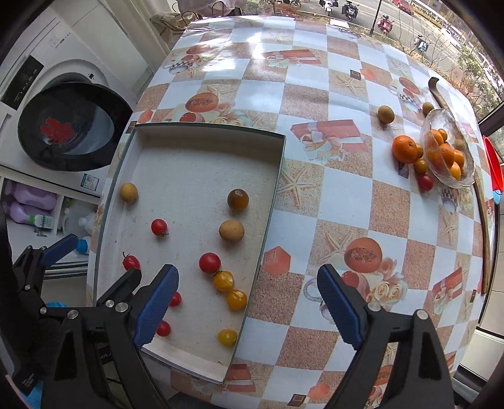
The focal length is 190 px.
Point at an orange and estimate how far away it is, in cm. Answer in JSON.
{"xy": [405, 151], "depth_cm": 17.4}
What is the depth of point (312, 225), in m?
0.205
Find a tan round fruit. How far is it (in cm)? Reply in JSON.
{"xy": [231, 230], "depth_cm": 19.1}
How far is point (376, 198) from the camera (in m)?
0.198
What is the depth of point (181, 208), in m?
0.224
